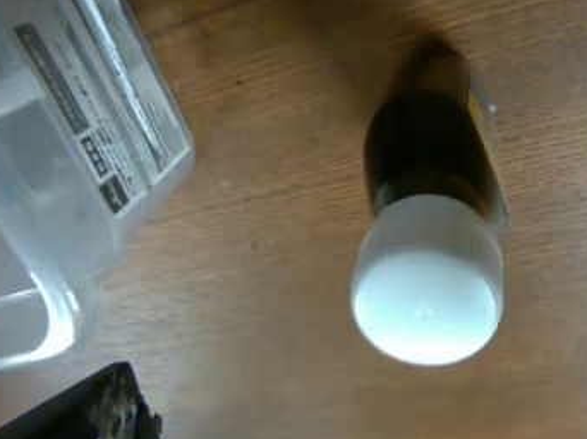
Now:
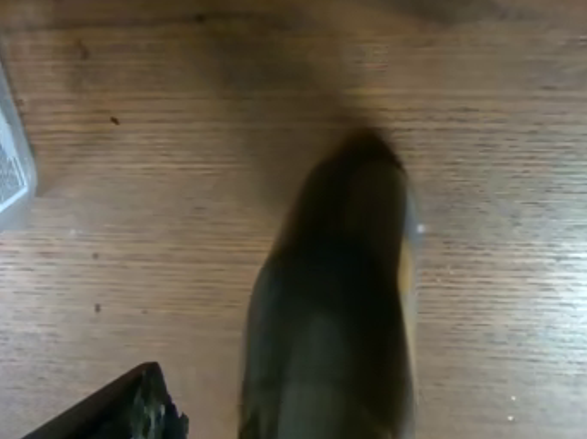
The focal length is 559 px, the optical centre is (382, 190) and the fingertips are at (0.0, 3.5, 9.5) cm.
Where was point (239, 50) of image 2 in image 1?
out of view
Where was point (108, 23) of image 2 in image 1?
[221, 7]
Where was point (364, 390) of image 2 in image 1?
[452, 165]
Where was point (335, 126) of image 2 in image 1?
[403, 39]
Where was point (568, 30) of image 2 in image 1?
out of view
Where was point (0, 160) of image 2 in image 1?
[169, 126]
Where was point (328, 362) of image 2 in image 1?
[424, 152]
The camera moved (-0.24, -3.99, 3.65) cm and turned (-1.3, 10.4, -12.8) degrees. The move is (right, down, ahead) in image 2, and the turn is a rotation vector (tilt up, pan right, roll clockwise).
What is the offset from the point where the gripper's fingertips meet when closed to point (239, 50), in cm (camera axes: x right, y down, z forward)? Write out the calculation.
Match in image 1: out of view, so can't triangulate
Estimated depth: about 14.8 cm
Right of the camera = (x - centre x) * depth / focal length = (239 - 382) * 14.8 / 559 = -3.8 cm
Down from the camera = (y - centre y) * depth / focal length = (50 - 190) * 14.8 / 559 = -3.7 cm
From the fingertips = (right, down, depth) - fingertips = (-3.8, -3.7, 14.8) - (0.0, 3.5, 9.5) = (-3.8, -7.2, 5.3) cm
Between the fingers? no
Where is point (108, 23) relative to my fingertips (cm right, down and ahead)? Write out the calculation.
Match in image 1: (221, 7)
Lens distortion: small
Corrected for the turn = (221, 7) rotated by (1.3, -10.4, 12.8) degrees = (154, -65)
Shift in y = -65 - 23 = -88 px
Pixels from centre = -65 - 190 = -255 px
Depth = (focal length * move down - pixels from centre * move ahead) / shift = (559 * (-3.99) - (-255) * 3.65) / (-88) = (-2230.41 - (-930.75)) / (-88) = -1299.66 / (-88) = 14.8 cm
Right of the camera = (x - centre x) * depth / focal length = (108 - 382) * 14.8 / 559 = -7.3 cm
Down from the camera = (y - centre y) * depth / focal length = (23 - 190) * 14.8 / 559 = -4.4 cm
From the fingertips = (right, down, depth) - fingertips = (-7.3, -4.4, 14.8) - (0.0, 3.5, 9.5) = (-7.3, -7.9, 5.3) cm
Between the fingers? no
